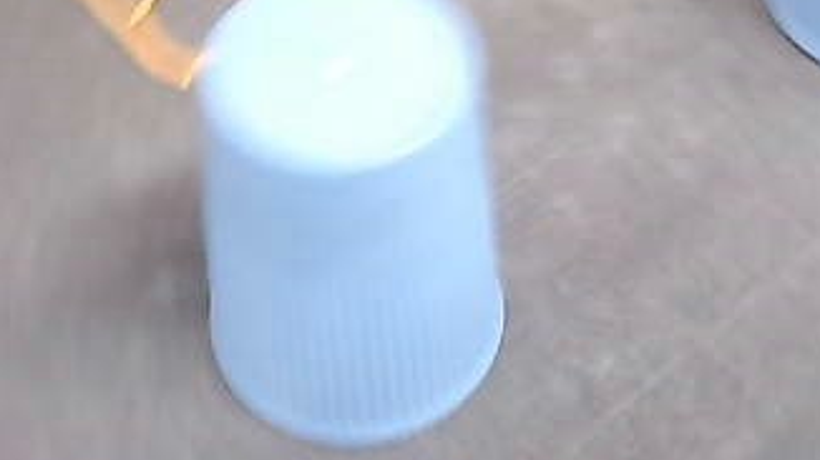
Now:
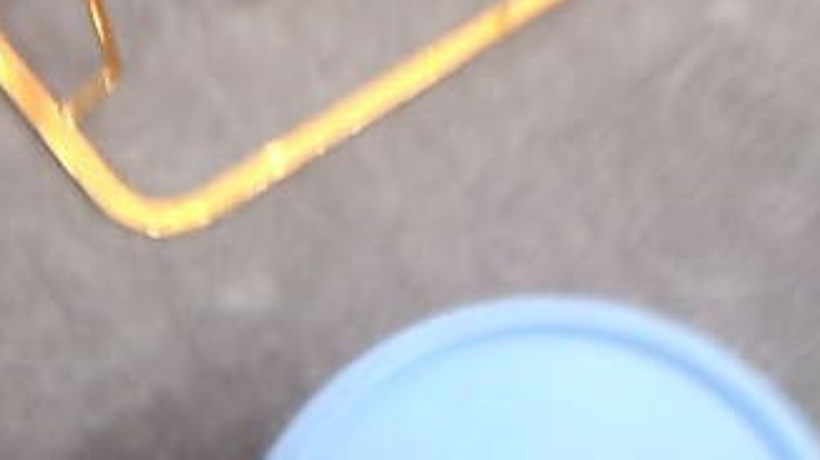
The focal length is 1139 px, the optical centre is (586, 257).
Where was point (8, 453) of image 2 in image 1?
[98, 189]
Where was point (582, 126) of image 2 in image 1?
hidden
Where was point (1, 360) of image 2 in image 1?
[93, 144]
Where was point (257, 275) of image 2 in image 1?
hidden
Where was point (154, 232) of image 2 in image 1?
[181, 79]
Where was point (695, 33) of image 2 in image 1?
out of view
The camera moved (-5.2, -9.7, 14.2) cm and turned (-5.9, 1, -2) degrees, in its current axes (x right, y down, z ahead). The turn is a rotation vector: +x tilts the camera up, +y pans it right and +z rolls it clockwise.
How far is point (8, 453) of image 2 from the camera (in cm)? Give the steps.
Same point in image 1: (98, 189)
Lens distortion: small
Corrected for the turn = (98, 189) rotated by (5.9, -1, 2) degrees = (73, 51)
Parallax in y = 51 - 453 = -402 px
Pixels from centre = 51 - 257 = -206 px
Depth = (focal length * move down - pixels from centre * move ahead) / parallax = (1139 * (-9.7) - (-206) * 14.2) / (-402) = (-11048.3 - (-2925.2)) / (-402) = -8123.1 / (-402) = 20.2 cm
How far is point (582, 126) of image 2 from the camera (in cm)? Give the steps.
Same point in image 1: hidden, so can't triangulate
Depth by eye: about 24.8 cm
